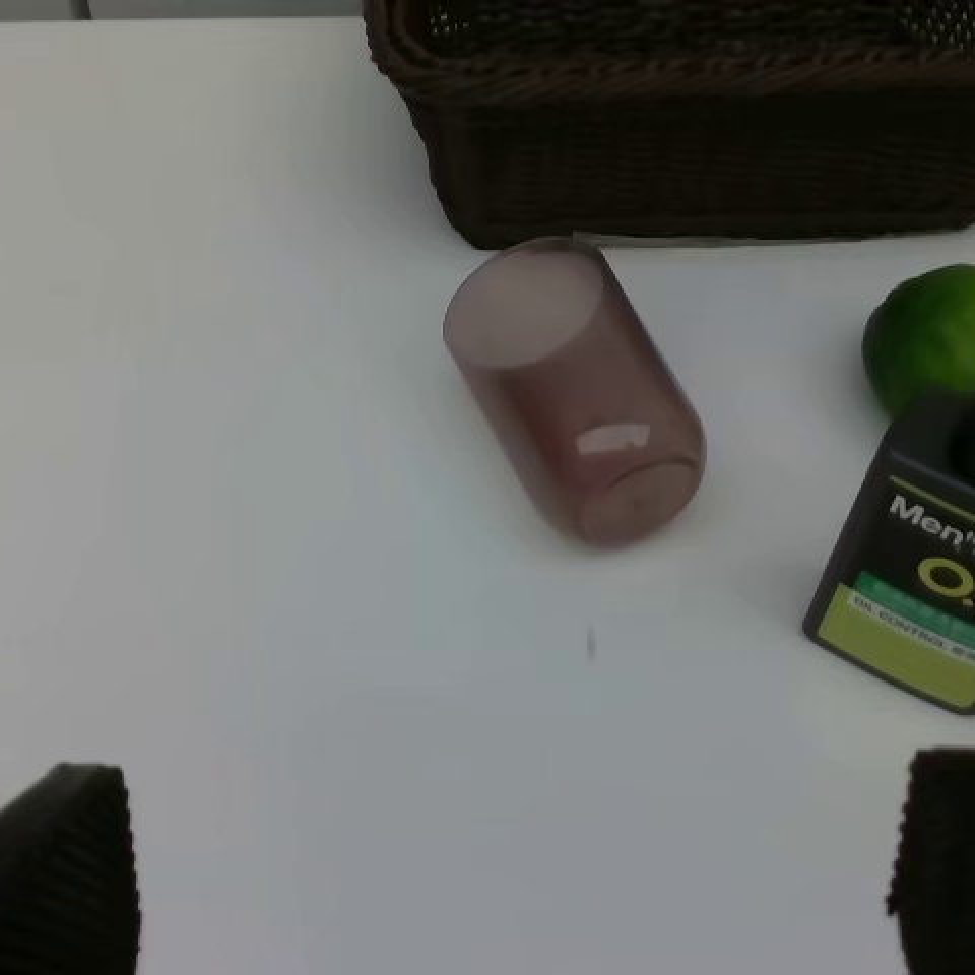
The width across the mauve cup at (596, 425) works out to 6.3 cm.
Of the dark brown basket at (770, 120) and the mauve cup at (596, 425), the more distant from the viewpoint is the dark brown basket.
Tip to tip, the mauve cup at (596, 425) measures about 11.2 cm.
